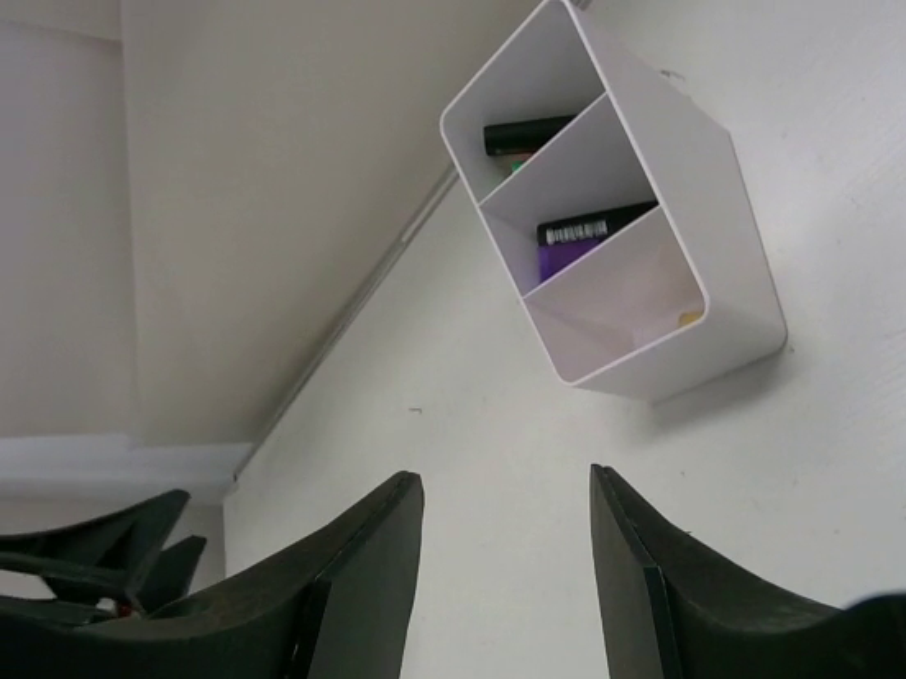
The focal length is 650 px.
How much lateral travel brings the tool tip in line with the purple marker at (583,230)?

Right: 3.6cm

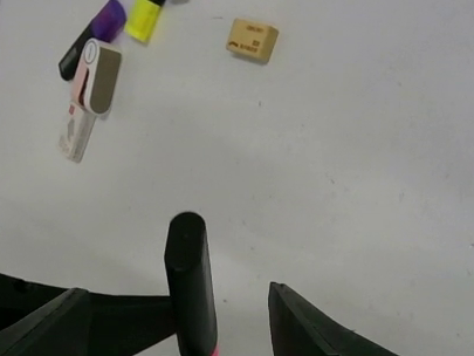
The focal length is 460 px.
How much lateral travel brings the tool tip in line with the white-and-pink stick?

Left: 9.1cm

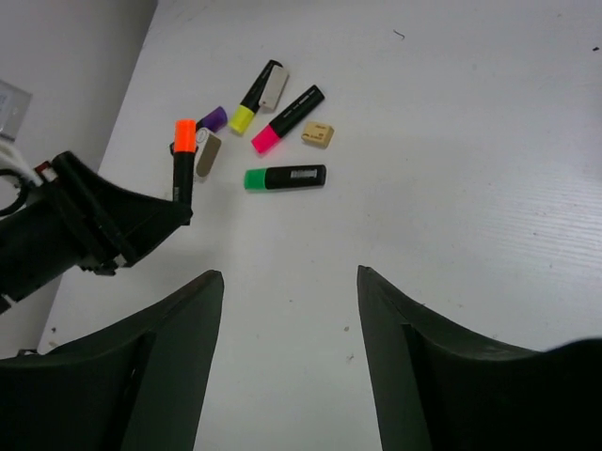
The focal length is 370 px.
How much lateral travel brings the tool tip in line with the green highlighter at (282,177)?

Left: 1.7cm

